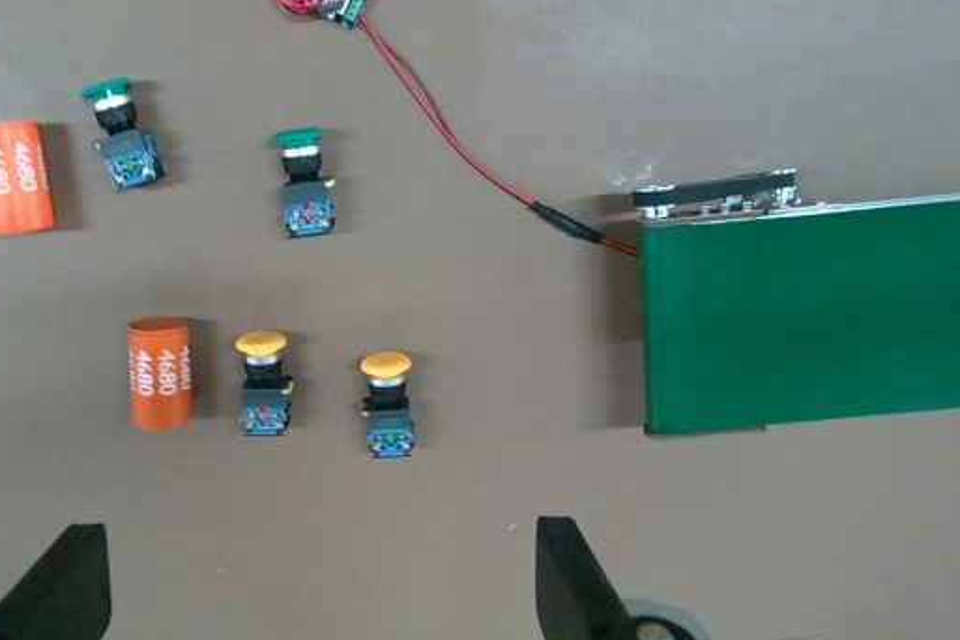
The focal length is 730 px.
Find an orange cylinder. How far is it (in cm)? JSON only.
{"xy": [12, 169], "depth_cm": 52.6}
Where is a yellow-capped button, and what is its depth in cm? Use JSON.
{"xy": [386, 365], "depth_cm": 55.6}
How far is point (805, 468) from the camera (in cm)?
58.6
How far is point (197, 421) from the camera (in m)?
0.600
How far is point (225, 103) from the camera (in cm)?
55.3
